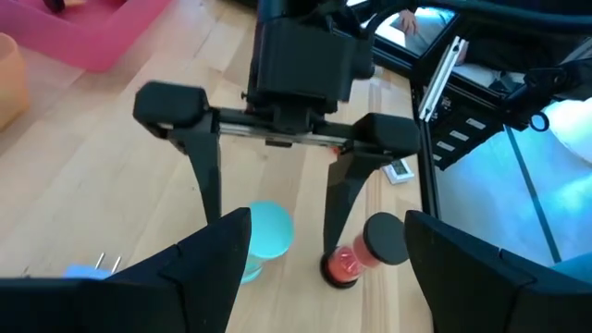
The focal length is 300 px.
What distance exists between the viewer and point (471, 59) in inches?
53.45

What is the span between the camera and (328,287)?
320 millimetres

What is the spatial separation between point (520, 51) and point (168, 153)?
1.51m

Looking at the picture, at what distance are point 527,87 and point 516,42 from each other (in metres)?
0.86

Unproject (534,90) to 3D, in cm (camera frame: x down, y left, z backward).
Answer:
(-16.1, -47.8, -60.2)

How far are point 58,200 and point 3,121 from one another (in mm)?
92

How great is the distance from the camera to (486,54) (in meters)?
1.31

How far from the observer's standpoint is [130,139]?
1.065 feet

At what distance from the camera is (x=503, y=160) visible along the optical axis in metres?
2.30

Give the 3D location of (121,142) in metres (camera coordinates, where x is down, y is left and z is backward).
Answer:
(-0.029, 0.190, -0.319)

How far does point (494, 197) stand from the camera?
1.98 metres

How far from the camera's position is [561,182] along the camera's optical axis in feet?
8.00

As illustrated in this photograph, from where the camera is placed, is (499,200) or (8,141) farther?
(499,200)

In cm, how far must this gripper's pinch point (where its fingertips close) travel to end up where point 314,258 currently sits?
23.5

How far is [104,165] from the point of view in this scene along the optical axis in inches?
11.82

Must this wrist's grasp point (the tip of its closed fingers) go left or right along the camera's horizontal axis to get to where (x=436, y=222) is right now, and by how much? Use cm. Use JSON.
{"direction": "right", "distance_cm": 3.2}

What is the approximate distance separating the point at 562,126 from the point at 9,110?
12.537ft

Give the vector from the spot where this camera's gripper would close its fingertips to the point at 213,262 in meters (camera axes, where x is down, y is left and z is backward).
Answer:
(0.004, 0.031, 0.037)

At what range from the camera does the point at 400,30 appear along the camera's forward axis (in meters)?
0.70

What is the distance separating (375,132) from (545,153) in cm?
322.9

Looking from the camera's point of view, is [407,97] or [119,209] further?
[407,97]

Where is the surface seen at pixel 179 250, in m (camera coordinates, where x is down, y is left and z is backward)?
(0.019, 0.028, -0.071)

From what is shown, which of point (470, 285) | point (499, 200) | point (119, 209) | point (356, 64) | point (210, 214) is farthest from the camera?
point (499, 200)

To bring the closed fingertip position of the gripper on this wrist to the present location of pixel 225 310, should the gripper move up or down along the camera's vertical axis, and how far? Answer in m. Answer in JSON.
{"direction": "down", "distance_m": 0.020}

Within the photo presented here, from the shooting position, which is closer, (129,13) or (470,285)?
(470,285)

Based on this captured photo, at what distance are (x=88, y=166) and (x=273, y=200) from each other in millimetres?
191

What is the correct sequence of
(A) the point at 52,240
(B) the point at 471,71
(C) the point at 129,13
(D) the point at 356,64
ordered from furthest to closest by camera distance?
(B) the point at 471,71 > (C) the point at 129,13 > (A) the point at 52,240 > (D) the point at 356,64
